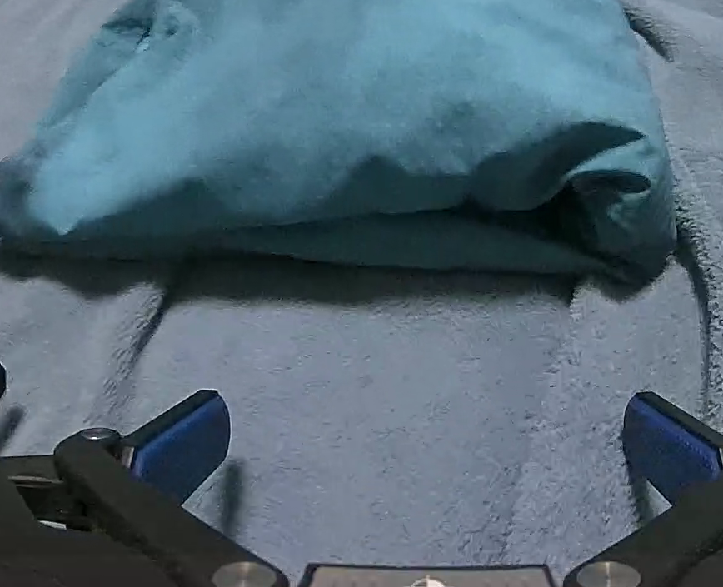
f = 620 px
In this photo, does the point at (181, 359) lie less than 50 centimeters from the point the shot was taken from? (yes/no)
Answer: yes
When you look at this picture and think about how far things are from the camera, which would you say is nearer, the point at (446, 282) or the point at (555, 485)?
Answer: Of the point at (446, 282) and the point at (555, 485), the shallower in depth is the point at (555, 485).
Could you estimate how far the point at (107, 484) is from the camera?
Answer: The z-distance from the camera to the point at (107, 484) is 7.7 centimeters.
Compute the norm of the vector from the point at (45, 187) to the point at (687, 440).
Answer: The real-world distance between the point at (45, 187) and the point at (687, 440) is approximately 20.6 centimeters.
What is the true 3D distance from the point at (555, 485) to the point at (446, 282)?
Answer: A straight line from the point at (555, 485) to the point at (446, 282) would be 7.4 centimeters long.
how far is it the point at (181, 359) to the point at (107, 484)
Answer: The distance from the point at (181, 359) to the point at (107, 484) is 11.0 centimeters.
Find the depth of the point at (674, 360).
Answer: From the lens, the point at (674, 360) is about 15.9 centimeters away.
